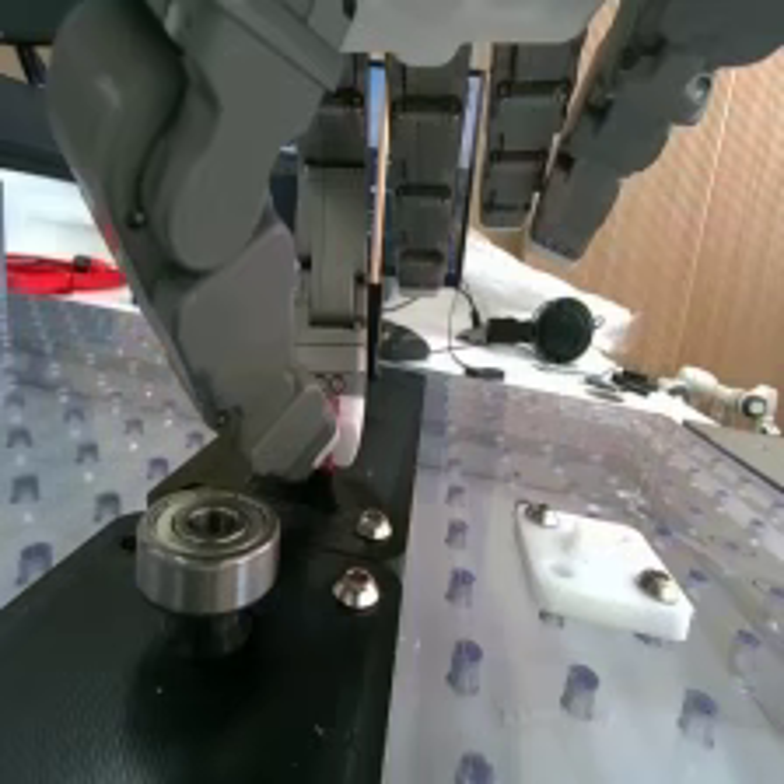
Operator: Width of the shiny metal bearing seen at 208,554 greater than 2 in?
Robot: no
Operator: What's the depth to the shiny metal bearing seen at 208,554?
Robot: Close to 3 in.
